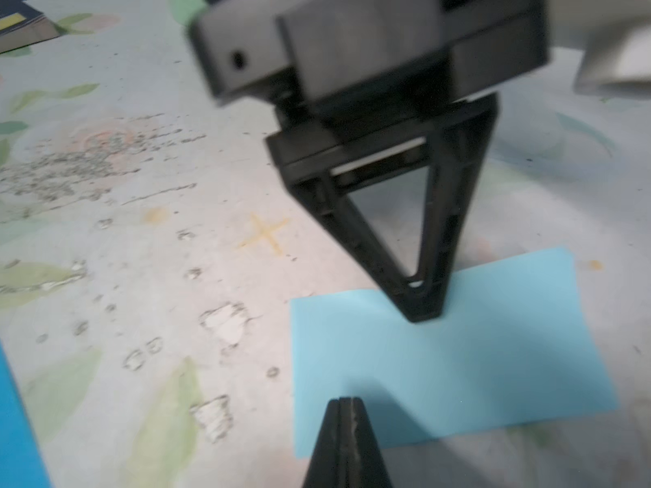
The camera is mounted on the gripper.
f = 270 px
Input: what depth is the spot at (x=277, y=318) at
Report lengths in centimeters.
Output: 12.6 cm
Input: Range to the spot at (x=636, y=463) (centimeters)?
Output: 9.3 cm
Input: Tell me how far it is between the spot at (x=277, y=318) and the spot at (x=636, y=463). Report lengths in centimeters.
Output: 14.7 cm
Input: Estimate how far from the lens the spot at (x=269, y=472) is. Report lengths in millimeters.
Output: 95 mm
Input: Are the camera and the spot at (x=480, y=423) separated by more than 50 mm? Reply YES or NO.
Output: YES
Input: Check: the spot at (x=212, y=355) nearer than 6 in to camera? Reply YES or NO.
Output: YES
